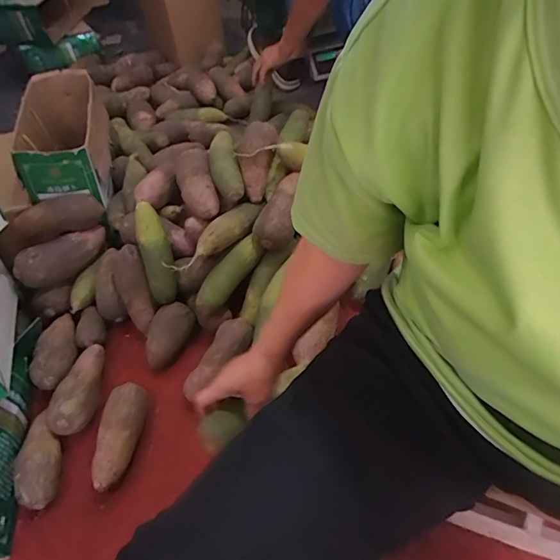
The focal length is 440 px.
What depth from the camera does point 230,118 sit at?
1388mm

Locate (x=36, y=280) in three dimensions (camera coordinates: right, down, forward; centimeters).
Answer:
(-47.4, 0.2, 85.3)

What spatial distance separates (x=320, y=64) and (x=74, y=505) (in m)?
1.436

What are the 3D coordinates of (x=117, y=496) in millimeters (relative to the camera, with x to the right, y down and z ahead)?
(-252, 336, 681)

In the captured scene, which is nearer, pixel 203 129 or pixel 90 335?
pixel 90 335

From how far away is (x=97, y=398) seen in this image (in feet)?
2.455

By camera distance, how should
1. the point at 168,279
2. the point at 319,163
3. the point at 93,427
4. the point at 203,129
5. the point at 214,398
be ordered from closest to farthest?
the point at 319,163 → the point at 214,398 → the point at 93,427 → the point at 168,279 → the point at 203,129

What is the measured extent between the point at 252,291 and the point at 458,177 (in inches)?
24.61

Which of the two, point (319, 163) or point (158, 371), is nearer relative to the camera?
point (319, 163)

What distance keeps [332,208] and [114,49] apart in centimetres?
194.0

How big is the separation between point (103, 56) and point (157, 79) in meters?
0.417

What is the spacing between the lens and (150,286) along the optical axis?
79.7 cm

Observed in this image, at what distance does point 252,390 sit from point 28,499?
39.3cm

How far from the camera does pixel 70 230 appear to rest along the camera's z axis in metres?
0.893

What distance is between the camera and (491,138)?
20.2 cm

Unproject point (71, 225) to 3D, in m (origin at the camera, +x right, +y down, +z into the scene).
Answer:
(-0.425, -0.110, 0.893)

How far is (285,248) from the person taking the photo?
2.772ft

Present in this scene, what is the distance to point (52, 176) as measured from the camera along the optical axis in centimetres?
88.6

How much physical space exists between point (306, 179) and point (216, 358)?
46.4 cm

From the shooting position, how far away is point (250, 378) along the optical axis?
53.9 centimetres

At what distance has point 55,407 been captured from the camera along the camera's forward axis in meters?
0.704

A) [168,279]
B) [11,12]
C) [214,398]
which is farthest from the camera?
[11,12]

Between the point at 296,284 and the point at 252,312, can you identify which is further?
the point at 252,312
